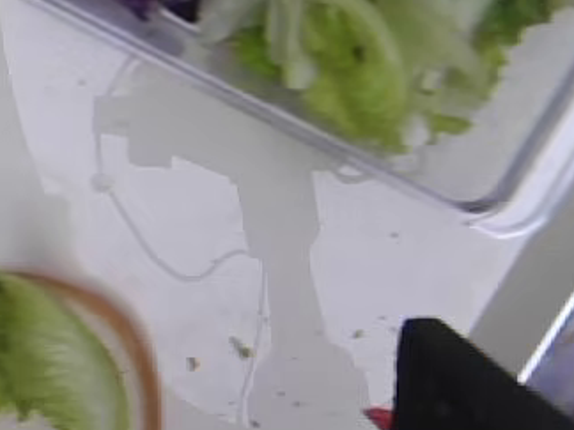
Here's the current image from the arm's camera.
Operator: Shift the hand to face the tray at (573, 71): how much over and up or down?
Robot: I'd say 11.4 cm to the right and 0.6 cm up.
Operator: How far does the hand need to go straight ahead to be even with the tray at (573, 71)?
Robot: 13.0 cm forward.
